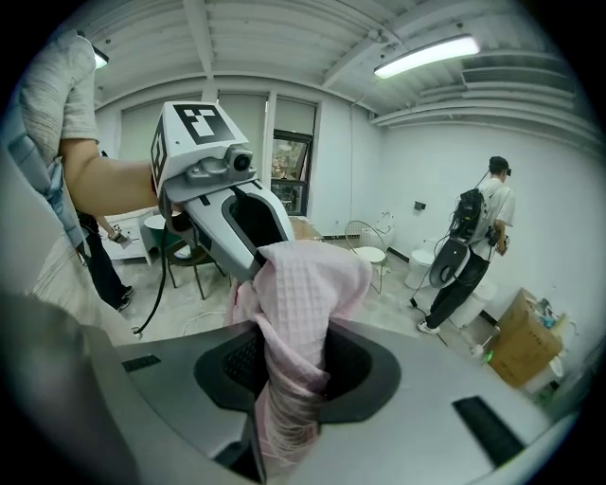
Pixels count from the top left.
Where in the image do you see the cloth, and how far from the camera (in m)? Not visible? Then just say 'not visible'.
(299, 285), 0.07m
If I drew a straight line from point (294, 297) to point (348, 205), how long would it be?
about 3.05m
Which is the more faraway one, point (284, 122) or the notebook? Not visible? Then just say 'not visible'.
not visible
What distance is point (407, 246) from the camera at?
about 2.34m
